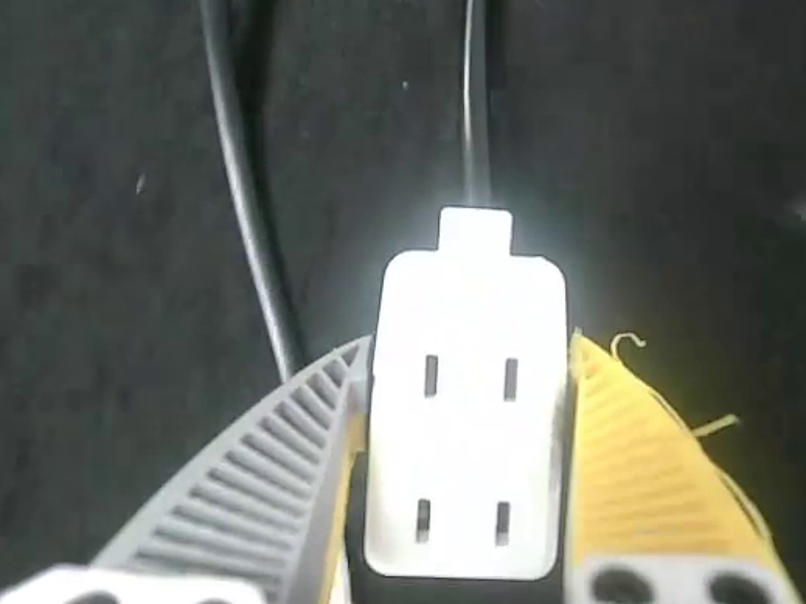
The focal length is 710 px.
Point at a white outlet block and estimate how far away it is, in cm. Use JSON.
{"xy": [471, 421], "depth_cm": 11.9}
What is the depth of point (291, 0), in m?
0.14
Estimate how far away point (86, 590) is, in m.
0.07
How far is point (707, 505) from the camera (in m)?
0.09
